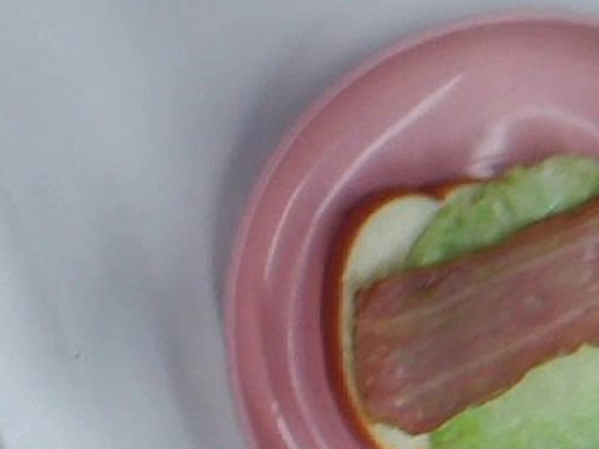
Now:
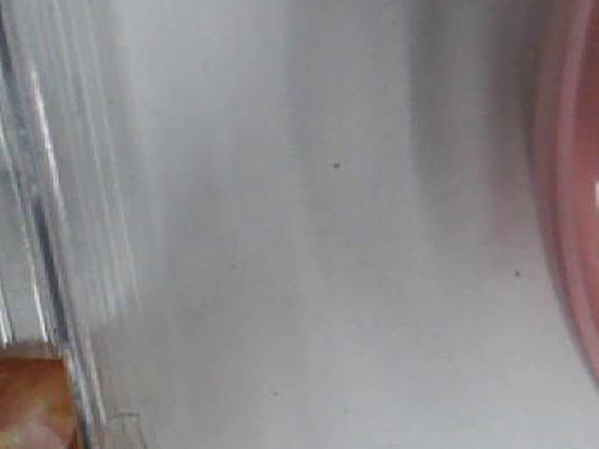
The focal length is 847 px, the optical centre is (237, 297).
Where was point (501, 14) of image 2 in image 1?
[216, 344]
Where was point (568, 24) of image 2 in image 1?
[235, 354]
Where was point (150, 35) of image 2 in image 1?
[12, 402]
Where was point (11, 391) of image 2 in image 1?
out of view
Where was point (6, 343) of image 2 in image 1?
out of view
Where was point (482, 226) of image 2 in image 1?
out of view
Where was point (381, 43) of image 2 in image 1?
[151, 375]
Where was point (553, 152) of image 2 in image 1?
[258, 420]
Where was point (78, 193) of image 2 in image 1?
out of view
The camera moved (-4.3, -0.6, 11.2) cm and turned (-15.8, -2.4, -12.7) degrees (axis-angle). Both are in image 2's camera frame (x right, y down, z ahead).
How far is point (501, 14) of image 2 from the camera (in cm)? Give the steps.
Match in image 1: (216, 344)
Lens distortion: small
Corrected for the turn = (216, 344) rotated by (15.8, 2.4, 12.7) degrees = (268, 107)
Parallax in x = 268 - 501 = -233 px
Pixels from centre = 268 - 237 = 31 px
Depth = (focal length × move right - pixels from centre × move ahead) / parallax = (847 × (-4.3) - 31 × 11.2) / (-233) = (-3642.1 - 347.2) / (-233) = -3989.3 / (-233) = 17.1 cm
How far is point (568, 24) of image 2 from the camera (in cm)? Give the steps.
Match in image 1: (235, 354)
Lens distortion: small
Corrected for the turn = (235, 354) rotated by (15.8, 2.4, 12.7) degrees = (284, 122)
Parallax in x = 284 - 568 = -284 px
Pixels from centre = 284 - 237 = 47 px
Depth = (focal length × move right - pixels from centre × move ahead) / parallax = (847 × (-4.3) - 47 × 11.2) / (-284) = (-3642.1 - 526.4) / (-284) = -4168.5 / (-284) = 14.7 cm
